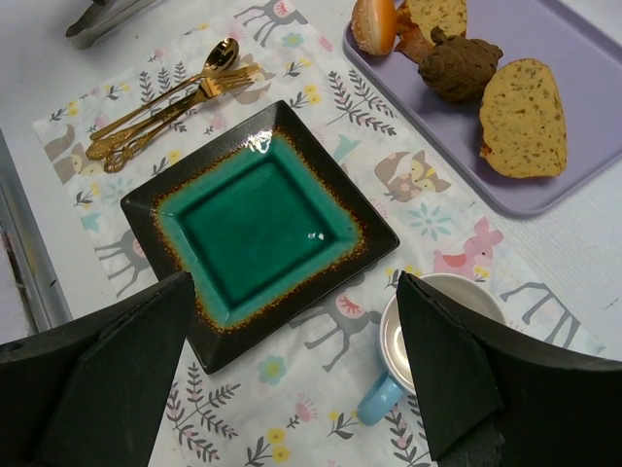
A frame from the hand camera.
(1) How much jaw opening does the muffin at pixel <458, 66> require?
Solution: ~2.6 inches
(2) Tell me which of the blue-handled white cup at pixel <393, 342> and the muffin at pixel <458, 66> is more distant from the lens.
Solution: the muffin
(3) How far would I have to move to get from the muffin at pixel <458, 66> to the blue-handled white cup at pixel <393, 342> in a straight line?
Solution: ~10.4 inches
